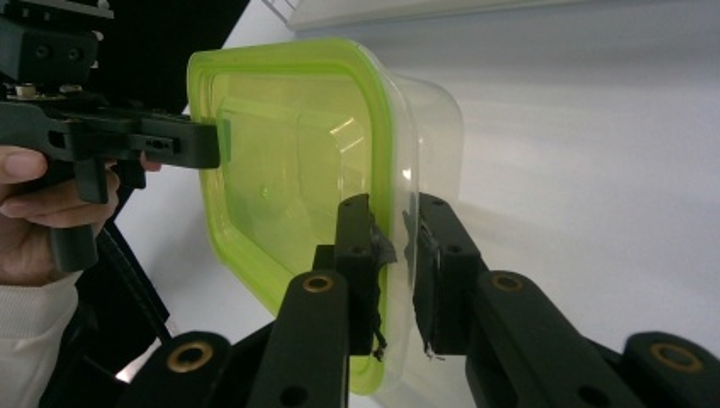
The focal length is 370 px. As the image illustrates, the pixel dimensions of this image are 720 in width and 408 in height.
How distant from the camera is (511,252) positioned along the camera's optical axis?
0.163 metres

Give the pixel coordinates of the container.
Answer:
[298, 143]

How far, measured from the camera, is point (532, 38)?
20.0cm

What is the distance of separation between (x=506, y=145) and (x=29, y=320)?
1.120ft

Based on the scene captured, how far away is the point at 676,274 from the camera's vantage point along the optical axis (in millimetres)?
126

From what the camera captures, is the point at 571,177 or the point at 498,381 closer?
the point at 498,381

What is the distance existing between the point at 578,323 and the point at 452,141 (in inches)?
4.24

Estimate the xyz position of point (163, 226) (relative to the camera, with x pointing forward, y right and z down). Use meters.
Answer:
(0.384, -0.204, 0.024)

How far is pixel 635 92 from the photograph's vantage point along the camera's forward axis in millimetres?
157

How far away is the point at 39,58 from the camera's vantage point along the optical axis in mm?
203

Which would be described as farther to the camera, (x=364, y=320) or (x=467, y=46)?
(x=467, y=46)

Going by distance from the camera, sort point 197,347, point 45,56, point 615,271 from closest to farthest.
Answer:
1. point 197,347
2. point 615,271
3. point 45,56

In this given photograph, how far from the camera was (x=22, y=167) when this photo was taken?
0.600ft

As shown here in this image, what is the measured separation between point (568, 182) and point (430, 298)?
11.4cm

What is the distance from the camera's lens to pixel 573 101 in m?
0.172

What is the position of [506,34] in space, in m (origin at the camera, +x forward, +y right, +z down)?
(0.212, 0.085, -0.097)

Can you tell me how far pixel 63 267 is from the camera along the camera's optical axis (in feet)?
0.812

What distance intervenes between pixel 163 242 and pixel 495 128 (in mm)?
333
